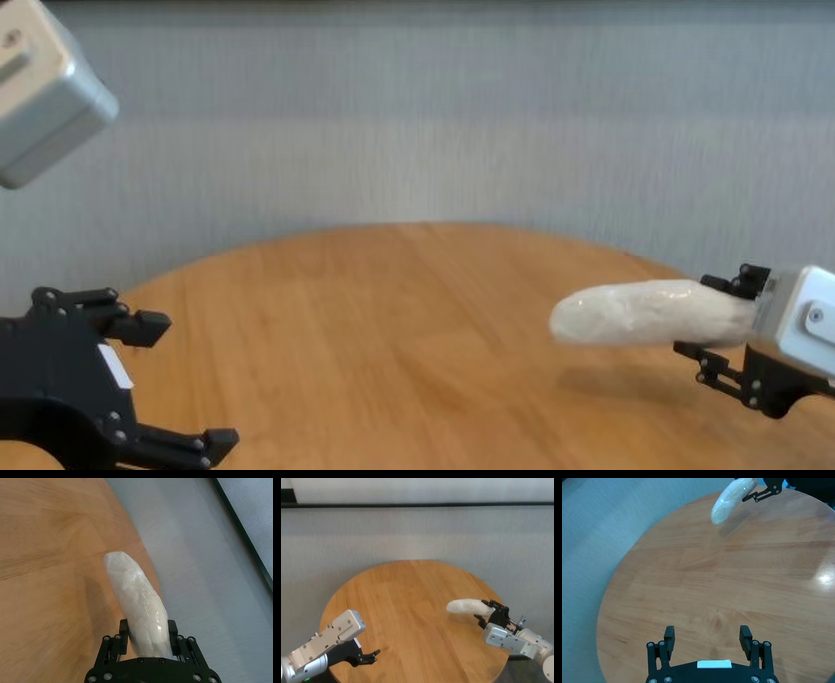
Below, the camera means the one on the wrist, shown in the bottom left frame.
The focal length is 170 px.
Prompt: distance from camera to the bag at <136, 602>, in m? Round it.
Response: 0.17 m

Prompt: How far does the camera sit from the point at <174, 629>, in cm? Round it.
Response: 15 cm

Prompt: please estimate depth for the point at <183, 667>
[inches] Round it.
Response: 4 in

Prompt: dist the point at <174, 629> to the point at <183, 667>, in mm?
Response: 57 mm

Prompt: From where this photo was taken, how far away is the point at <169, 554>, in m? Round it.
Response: 0.50 m

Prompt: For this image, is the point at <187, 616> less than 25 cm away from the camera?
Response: nope

